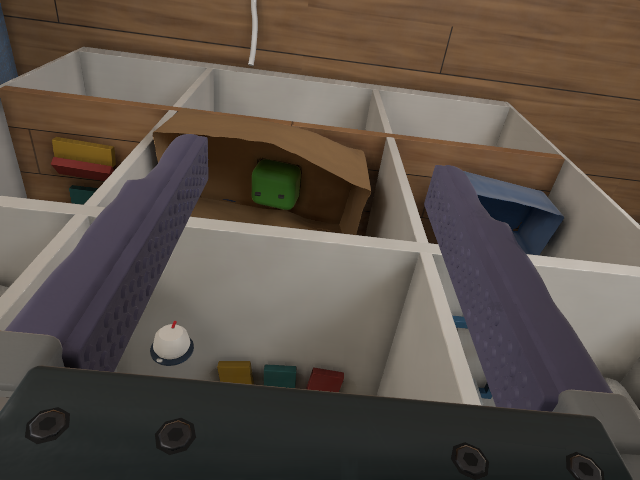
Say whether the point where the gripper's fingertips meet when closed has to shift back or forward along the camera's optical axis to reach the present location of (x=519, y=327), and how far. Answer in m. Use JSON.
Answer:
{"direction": "back", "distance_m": 0.070}

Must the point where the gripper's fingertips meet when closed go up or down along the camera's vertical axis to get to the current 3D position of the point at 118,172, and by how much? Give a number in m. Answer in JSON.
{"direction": "up", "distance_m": 0.093}

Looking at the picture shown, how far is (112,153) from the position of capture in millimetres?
1116

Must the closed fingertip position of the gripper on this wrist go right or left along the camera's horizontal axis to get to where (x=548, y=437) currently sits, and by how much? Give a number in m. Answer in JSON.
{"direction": "right", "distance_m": 0.031}

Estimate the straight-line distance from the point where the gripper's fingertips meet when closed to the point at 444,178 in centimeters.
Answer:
4.4

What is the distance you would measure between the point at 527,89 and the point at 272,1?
86.1 cm

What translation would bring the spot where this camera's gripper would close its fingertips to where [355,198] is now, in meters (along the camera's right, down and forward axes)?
(0.086, -0.076, 0.941)

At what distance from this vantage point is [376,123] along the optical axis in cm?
127.9

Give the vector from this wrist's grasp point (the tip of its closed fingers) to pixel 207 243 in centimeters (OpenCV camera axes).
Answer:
(-17.2, 3.0, 53.0)

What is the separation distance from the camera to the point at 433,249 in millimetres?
712

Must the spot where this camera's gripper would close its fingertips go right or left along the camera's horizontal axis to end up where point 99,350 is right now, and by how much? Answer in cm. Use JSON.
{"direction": "left", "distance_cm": 4.1}

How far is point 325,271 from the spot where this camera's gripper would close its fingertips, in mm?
562

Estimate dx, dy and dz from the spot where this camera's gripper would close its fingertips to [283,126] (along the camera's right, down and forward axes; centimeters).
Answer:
(-7.9, -22.1, 82.0)

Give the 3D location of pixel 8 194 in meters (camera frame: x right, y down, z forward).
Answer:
(-0.773, -0.113, 1.129)

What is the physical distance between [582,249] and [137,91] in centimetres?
134.4

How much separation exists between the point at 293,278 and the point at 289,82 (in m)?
0.895

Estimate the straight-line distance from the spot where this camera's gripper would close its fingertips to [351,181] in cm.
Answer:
77.4

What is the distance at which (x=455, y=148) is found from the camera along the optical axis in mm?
1112

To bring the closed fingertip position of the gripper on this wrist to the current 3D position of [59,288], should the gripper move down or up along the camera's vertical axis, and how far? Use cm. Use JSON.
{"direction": "down", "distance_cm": 3.4}

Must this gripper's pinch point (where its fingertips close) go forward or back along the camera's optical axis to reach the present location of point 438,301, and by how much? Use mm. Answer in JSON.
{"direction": "forward", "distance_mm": 441}
